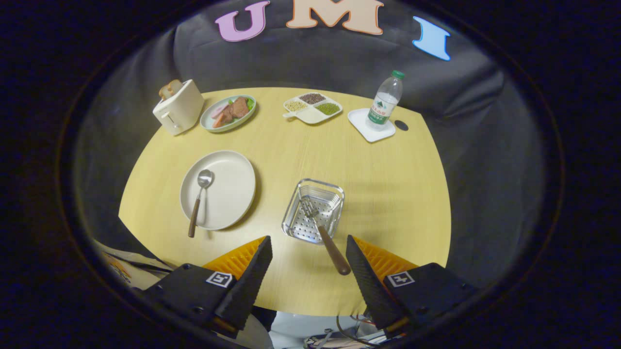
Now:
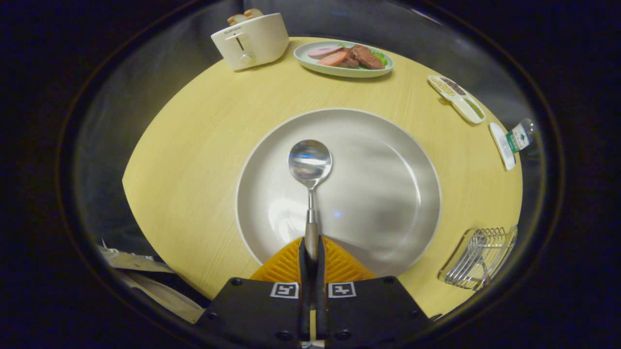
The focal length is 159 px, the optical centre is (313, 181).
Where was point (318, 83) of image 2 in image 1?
[212, 137]
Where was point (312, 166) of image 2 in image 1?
[204, 179]
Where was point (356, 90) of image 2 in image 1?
[229, 137]
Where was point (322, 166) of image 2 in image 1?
[207, 179]
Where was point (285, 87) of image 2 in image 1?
[198, 144]
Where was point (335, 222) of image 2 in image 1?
[215, 203]
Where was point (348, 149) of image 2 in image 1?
[219, 170]
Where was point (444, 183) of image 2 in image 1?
[276, 172]
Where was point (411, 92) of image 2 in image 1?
[265, 122]
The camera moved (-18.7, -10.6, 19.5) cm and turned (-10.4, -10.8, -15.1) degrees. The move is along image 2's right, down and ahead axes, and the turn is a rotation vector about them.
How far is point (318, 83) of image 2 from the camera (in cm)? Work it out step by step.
Same point in image 1: (212, 137)
Lens distortion: too large to triangulate
Estimated depth ≈ 22.6 cm
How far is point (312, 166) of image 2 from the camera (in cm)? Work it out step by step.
Same point in image 1: (204, 179)
Lens distortion: too large to triangulate
Estimated depth ≈ 16.8 cm
